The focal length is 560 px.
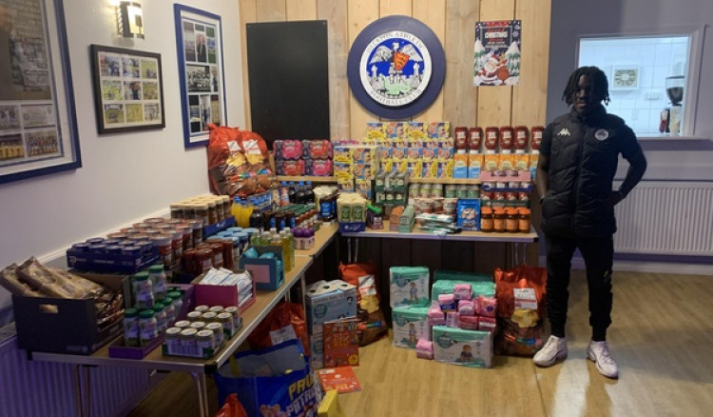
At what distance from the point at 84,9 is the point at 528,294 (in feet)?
9.21

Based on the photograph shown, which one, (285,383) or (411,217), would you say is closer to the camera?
(285,383)

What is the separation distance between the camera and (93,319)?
2.07 metres

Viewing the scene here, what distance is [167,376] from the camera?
130 inches

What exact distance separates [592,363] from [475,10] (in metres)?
2.43

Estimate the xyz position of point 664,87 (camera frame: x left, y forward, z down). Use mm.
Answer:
(-2744, 5012, -1078)

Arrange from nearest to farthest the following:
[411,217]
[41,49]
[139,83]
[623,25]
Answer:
[41,49]
[139,83]
[411,217]
[623,25]

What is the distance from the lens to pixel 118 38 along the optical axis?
278cm

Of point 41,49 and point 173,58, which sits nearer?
point 41,49

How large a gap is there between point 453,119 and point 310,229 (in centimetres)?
145

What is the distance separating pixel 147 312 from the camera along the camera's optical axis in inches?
81.7

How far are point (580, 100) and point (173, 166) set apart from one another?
2333 mm

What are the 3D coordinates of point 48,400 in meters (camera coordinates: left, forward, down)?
(1.27, 2.32, 0.79)

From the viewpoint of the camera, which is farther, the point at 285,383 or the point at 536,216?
the point at 536,216

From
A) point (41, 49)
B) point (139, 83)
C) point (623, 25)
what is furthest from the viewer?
point (623, 25)

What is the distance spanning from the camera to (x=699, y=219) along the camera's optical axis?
4883 millimetres

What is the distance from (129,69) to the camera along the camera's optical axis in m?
2.85

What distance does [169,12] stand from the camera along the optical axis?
323 cm

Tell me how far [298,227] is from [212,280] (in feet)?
3.35

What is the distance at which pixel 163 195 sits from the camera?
321 cm

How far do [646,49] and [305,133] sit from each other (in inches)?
124

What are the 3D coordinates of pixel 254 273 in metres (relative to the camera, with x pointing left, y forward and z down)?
(0.48, 2.66, 0.31)

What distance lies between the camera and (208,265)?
103 inches
